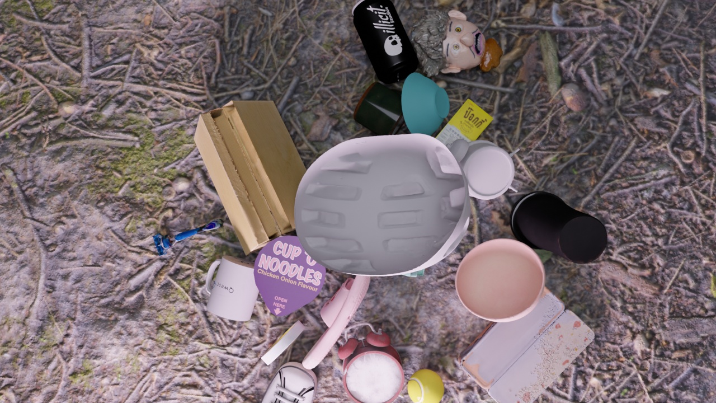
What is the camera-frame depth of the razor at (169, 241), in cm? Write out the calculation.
Opposite edges: (156, 250), (221, 219)
Actual span parallel to the image plane ~ 13.9 cm
Span in pixels = sqrt((221 - 156)**2 + (250 - 219)**2) = 72 px
Focal length ~ 510 px
Distance = focal length * actual span / span in pixels = 510 * 13.9 / 72 = 98.5 cm
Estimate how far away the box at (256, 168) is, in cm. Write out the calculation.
Opposite edges: (226, 103), (286, 233)
Actual span parallel to the image plane ~ 25.8 cm
Span in pixels = sqrt((286 - 226)**2 + (233 - 103)**2) = 143 px
Distance = focal length * actual span / span in pixels = 510 * 25.8 / 143 = 92.0 cm
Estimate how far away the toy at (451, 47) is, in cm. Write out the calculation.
Opposite edges: (413, 45), (499, 45)
Actual span parallel to the image plane ~ 15.7 cm
Span in pixels = 499 - 413 = 86 px
Distance = focal length * actual span / span in pixels = 510 * 15.7 / 86 = 93.1 cm
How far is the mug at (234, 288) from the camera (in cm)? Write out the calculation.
Opposite edges: (231, 256), (231, 320)
Actual span parallel to the image plane ~ 11.9 cm
Span in pixels = 320 - 256 = 64 px
Distance = focal length * actual span / span in pixels = 510 * 11.9 / 64 = 94.8 cm
